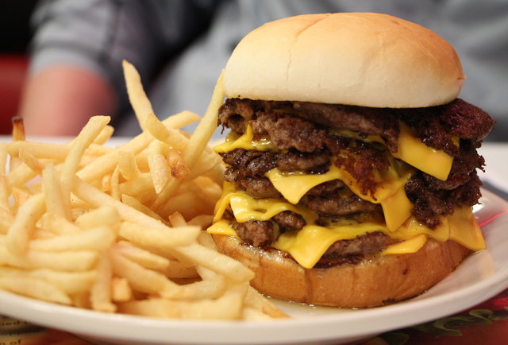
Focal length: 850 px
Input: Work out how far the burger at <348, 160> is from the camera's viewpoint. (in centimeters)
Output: 35.0 cm
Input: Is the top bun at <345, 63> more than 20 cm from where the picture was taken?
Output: yes
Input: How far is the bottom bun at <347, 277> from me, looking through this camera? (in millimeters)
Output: 354 mm
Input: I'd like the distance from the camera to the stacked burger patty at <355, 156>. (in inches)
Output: 13.8 in
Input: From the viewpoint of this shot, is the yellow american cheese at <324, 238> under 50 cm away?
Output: yes
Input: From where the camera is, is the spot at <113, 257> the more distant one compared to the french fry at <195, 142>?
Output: no
